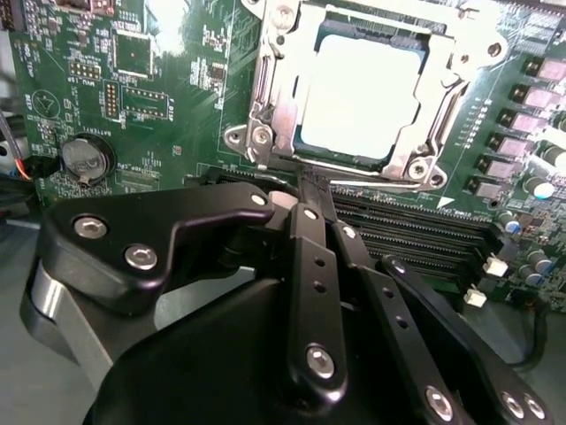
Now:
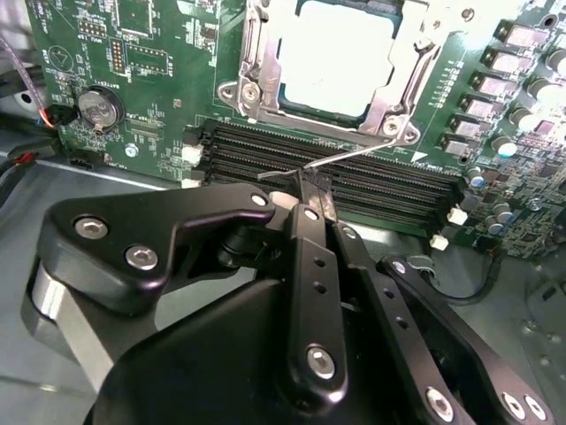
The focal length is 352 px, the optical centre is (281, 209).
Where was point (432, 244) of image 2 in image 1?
[468, 301]
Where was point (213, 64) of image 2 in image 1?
[220, 106]
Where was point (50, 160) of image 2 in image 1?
[23, 219]
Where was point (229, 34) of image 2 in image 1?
[239, 73]
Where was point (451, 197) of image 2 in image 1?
[485, 246]
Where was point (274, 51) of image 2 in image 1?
[290, 90]
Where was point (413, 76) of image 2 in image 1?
[439, 114]
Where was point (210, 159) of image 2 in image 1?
hidden
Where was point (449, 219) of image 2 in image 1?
[487, 270]
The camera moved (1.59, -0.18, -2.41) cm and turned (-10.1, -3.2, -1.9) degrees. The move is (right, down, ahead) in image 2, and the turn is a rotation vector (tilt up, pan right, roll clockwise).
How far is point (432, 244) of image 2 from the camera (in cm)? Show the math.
Same point in image 1: (468, 301)
Lens distortion: small
With the camera's turn undone = (468, 301) rotated by (10.1, 3.2, 1.9) degrees = (485, 245)
Parallax in x = 485 − 432 = 53 px
Pixels from centre = 485 − 281 = 204 px
Depth = (focal length × move right − pixels from centre × move ahead) / parallax = (352 × 1.59 − 204 × (-2.41)) / 53 = (559.68 − (-491.64)) / 53 = 1051.32 / 53 = 19.8 cm
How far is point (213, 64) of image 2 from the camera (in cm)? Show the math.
Same point in image 1: (220, 106)
Lens distortion: small
With the camera's turn undone = (220, 106) rotated by (10.1, 3.2, 1.9) degrees = (241, 34)
Parallax in y = 34 − 64 = -30 px
Pixels from centre = 34 − 209 = -175 px
Depth = (focal length × move down − pixels from centre × move ahead) / parallax = (352 × (-0.18) − (-175) × (-2.41)) / (-30) = (-63.36 − 421.75) / (-30) = -485.11 / (-30) = 16.2 cm
